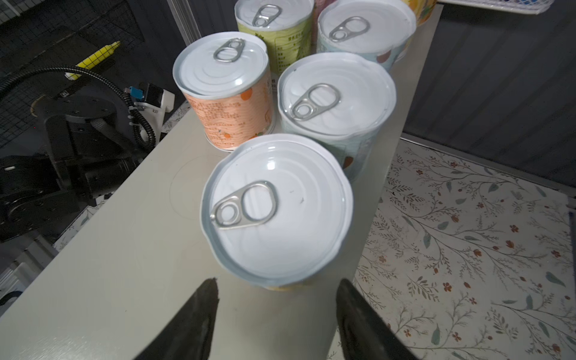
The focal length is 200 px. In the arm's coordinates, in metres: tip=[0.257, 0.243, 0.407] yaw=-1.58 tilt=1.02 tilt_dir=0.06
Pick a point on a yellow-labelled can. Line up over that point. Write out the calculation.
Yellow-labelled can: at (277, 212)
Where the gripper would land: (275, 290)
Offset right in the picture ~ 0.003 m
Offset up in the picture ~ 0.031 m
Picture right, in the arm's axes = (cos(yaw), sin(yaw)) = (cos(-1.58), sin(-1.58)) = (-0.009, -1.000)
Picture up, in the arm's axes = (-sin(yaw), cos(yaw)) = (1.000, -0.009)
Move = offset right * picture right + offset up * picture up = 0.003 * (-0.009, -1.000) + 0.031 * (1.000, -0.009) = (0.031, -0.003) m
Goal = tip + move = (0.257, 0.243) + (0.031, -0.003) = (0.288, 0.240) m
Distance to move = sqrt(0.031**2 + (-0.003)**2) = 0.031 m
Lined up already (within 0.02 m)? 0.031 >= 0.02, so no
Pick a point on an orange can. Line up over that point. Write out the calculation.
Orange can: at (230, 102)
Where the gripper would land: (275, 290)
Offset right in the picture ~ -0.031 m
Offset up in the picture ~ 0.112 m
Picture right, in the arm's axes = (cos(yaw), sin(yaw)) = (cos(-1.58), sin(-1.58)) = (-0.009, -1.000)
Picture up, in the arm's axes = (-sin(yaw), cos(yaw)) = (1.000, -0.009)
Move = offset right * picture right + offset up * picture up = -0.031 * (-0.009, -1.000) + 0.112 * (1.000, -0.009) = (0.112, 0.030) m
Goal = tip + move = (0.257, 0.243) + (0.112, 0.030) = (0.369, 0.273) m
Distance to move = sqrt(0.112**2 + 0.030**2) = 0.116 m
Lined up already (within 0.02 m)? 0.116 >= 0.02, so no
